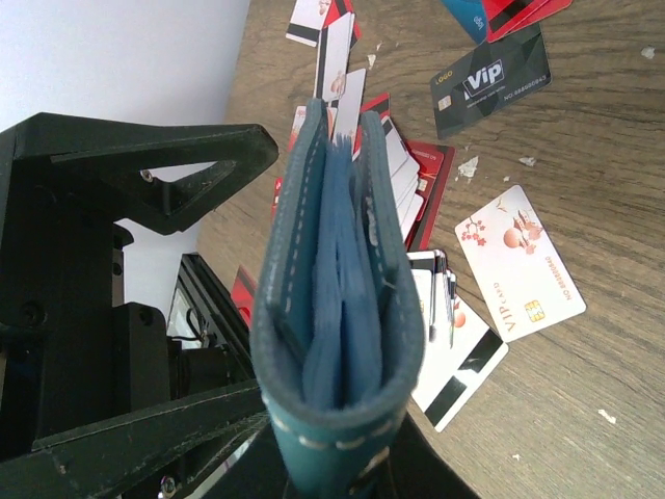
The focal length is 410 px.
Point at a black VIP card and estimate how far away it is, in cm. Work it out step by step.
Pixel: (506, 70)
Opposite edges: (433, 106), (544, 48)
Apparent size = sqrt((544 - 433)^2 + (106 - 48)^2) = 125 px
Physical size ≈ 8.4 cm
Distance from the camera = focal length * physical size / apparent size = 410 * 8.4 / 125 = 27.6 cm
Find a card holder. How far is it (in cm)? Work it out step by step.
Pixel: (338, 342)
Opposite edges: (257, 292), (420, 311)
Apparent size = sqrt((420 - 257)^2 + (311 - 292)^2) = 164 px
Physical size ≈ 2.0 cm
Distance from the camera = focal length * physical size / apparent size = 410 * 2.0 / 164 = 5.0 cm
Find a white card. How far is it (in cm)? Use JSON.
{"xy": [308, 18], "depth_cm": 47.5}
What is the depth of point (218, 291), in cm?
62.8
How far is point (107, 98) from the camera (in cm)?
62.3
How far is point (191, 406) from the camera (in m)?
0.10
